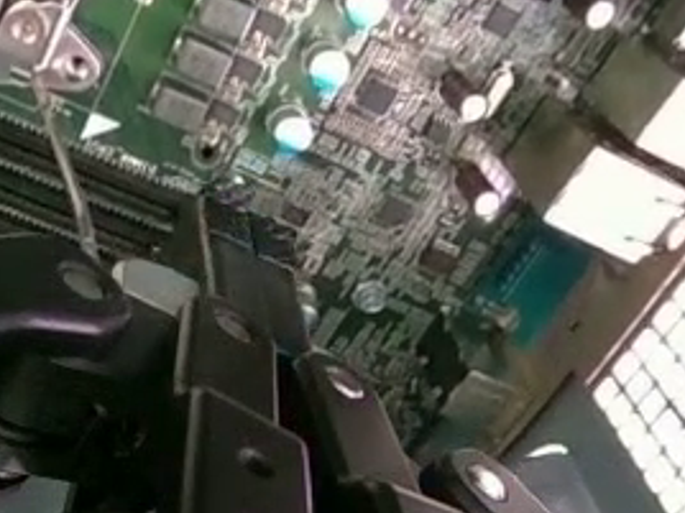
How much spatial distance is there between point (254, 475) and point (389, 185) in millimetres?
144

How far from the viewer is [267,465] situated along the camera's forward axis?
92 millimetres

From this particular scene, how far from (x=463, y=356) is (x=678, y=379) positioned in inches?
1.87

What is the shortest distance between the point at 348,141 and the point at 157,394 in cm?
12.2

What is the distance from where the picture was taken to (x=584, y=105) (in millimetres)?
220

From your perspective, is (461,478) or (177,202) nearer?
(461,478)

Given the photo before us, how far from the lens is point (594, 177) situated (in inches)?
7.91

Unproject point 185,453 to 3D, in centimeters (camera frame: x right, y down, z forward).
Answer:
(-1.4, 1.7, 8.7)

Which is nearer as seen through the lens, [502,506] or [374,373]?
[502,506]

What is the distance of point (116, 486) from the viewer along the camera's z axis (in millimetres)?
103

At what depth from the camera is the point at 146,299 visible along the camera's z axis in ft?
0.40

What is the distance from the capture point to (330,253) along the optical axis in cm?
23.2

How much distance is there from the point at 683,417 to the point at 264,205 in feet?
0.30

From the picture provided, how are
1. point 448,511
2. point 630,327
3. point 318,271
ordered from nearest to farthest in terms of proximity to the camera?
point 448,511 < point 630,327 < point 318,271

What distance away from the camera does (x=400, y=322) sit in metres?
0.24

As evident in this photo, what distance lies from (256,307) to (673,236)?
106 mm

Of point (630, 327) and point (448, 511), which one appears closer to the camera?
point (448, 511)

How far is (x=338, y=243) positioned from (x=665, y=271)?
0.217ft

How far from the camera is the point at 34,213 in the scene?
0.21m

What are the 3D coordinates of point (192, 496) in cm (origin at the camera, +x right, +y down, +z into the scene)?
(-1.2, 2.0, 8.1)

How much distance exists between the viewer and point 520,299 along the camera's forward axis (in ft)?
0.78

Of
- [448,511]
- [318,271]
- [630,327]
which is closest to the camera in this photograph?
[448,511]

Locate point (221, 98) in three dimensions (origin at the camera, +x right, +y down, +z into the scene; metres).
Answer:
(-0.025, -0.032, 0.209)
